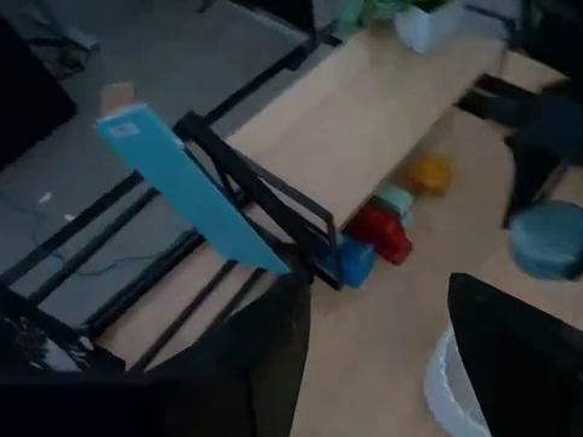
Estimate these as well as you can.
In this wrist-cam shot, is the blue book at pixel <140, 137> right of the fingers?
a) No
b) Yes
-> a
Along the viewing direction, how far away is the blue book at pixel <140, 137>?
a) 60 centimetres
b) 36 centimetres
-> b
